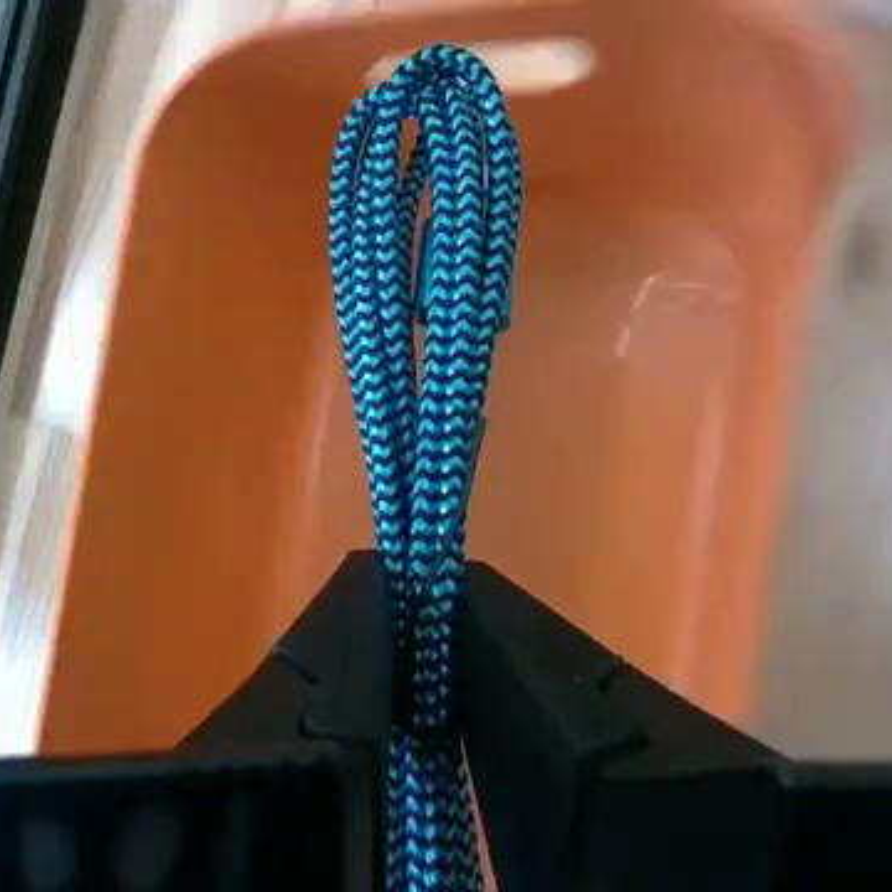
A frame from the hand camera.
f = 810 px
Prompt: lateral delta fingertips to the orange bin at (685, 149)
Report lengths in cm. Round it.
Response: Should be 6 centimeters right.

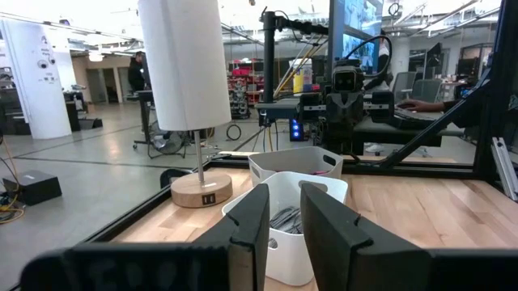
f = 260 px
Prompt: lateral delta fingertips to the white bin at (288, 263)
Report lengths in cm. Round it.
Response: Should be 2 centimeters right.

